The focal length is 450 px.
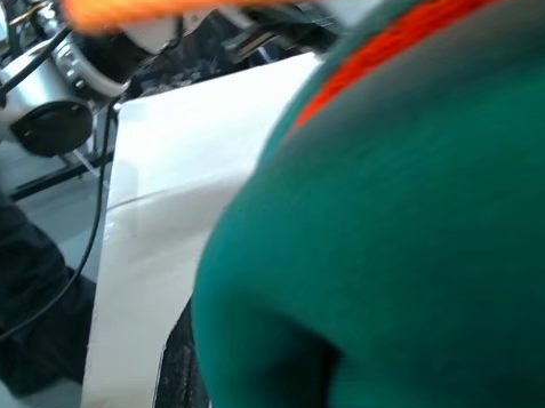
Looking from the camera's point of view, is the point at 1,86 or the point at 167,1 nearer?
the point at 167,1

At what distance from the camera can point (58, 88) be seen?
12.92 inches

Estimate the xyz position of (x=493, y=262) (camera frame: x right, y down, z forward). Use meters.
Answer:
(0.022, 0.006, 0.047)

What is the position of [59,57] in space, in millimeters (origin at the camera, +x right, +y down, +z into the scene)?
(-162, -112, 328)

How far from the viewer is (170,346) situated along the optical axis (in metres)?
0.070

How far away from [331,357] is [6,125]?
33.9cm

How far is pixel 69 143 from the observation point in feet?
1.173

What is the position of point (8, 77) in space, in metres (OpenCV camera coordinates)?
(-0.195, -0.094, 0.313)

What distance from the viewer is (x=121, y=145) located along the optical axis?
1.883ft

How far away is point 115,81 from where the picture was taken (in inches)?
13.52

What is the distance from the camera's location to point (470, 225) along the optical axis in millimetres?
47

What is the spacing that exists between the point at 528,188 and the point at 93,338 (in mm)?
341

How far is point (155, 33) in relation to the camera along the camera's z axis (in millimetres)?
317

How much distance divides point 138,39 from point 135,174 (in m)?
0.217

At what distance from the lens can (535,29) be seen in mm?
46

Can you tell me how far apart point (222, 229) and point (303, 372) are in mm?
21

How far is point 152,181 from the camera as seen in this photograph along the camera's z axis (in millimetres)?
490

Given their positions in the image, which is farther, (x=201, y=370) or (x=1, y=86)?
(x=1, y=86)

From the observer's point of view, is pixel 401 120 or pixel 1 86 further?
pixel 1 86

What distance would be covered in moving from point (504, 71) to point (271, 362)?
4.1 cm

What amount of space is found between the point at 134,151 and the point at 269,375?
0.536 meters
